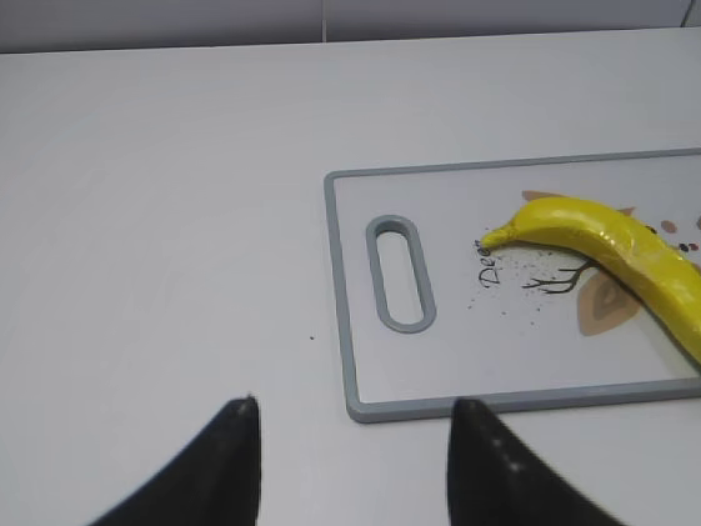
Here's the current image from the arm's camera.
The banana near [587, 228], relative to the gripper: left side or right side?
right
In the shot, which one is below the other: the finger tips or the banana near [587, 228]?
the finger tips
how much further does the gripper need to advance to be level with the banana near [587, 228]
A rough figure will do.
12 in
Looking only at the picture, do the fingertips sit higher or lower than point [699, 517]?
higher
